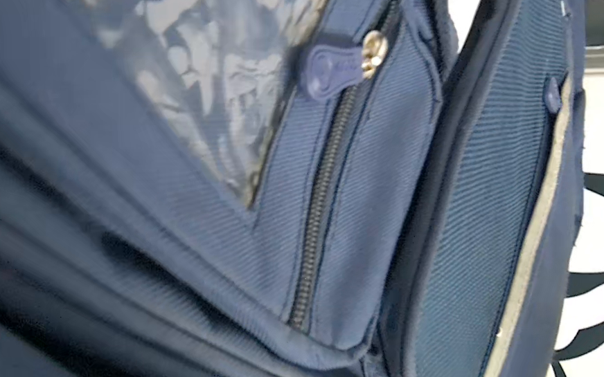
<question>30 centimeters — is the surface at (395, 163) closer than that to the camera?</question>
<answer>yes</answer>
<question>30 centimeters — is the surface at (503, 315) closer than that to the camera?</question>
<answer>yes</answer>
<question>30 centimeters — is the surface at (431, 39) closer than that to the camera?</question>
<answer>yes</answer>
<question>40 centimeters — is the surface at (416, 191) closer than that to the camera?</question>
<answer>yes</answer>
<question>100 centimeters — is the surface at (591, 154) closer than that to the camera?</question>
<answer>yes</answer>
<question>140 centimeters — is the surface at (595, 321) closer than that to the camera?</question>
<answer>yes</answer>
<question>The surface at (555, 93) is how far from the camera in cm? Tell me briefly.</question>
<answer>About 23.2 centimeters.</answer>
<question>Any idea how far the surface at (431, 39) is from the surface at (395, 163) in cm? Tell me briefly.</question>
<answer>Straight line: 4.2 centimeters.</answer>
